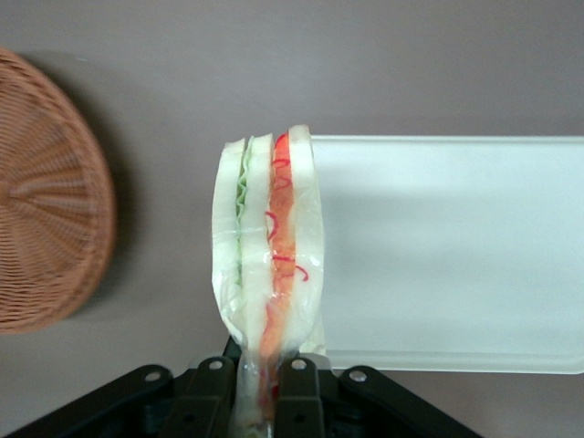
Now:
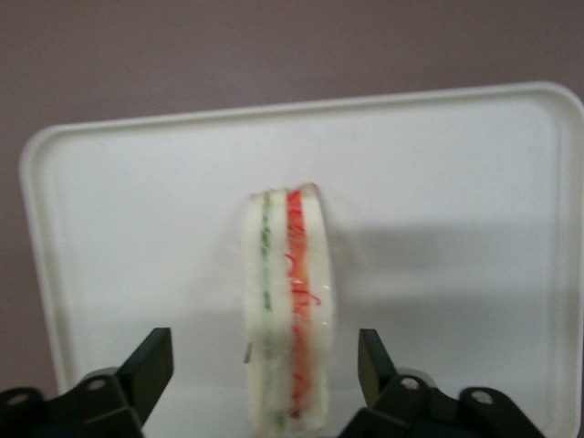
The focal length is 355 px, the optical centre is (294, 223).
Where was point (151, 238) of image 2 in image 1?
[347, 216]
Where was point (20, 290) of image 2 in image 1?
hidden
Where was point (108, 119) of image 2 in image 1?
[330, 132]
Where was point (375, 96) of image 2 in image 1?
[516, 135]
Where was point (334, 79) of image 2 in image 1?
[491, 121]
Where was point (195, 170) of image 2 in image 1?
[386, 173]
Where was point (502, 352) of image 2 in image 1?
[564, 306]
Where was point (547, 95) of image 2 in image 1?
out of view
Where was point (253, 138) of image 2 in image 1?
[429, 155]
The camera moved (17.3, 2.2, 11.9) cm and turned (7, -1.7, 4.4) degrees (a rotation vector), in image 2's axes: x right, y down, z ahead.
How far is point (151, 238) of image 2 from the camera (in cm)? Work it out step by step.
Match in image 1: (347, 216)
Lens distortion: small
With the camera's turn undone = (347, 216) rotated by (-7, 1.7, -4.4) degrees = (359, 255)
Parallax in x = 359 − 151 = 208 px
Pixels from centre = 359 − 294 = 65 px
Depth = (focal length × move right − pixels from centre × move ahead) / parallax = (355 × 17.3 − 65 × 11.9) / 208 = (6141.5 − 773.5) / 208 = 5368 / 208 = 25.8 cm
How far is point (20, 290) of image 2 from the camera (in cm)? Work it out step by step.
Match in image 1: hidden, so can't triangulate
Estimated depth ≈ 27.0 cm
